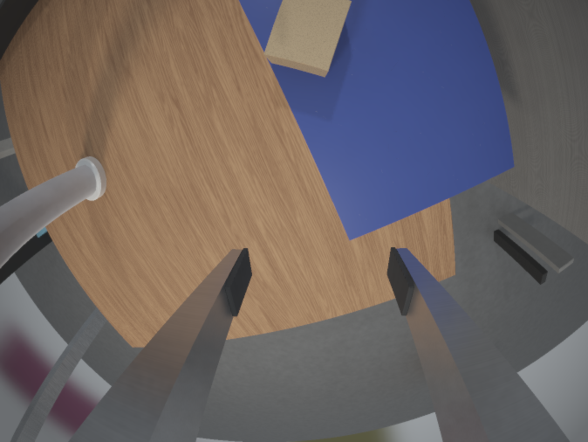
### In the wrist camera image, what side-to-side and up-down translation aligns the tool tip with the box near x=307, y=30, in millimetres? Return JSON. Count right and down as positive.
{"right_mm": -14, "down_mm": -177}

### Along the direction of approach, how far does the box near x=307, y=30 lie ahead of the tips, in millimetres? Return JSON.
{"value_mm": 212}

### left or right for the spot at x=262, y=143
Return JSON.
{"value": "left"}

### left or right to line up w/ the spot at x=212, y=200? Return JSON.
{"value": "left"}

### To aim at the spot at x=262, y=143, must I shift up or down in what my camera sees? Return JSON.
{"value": "up"}

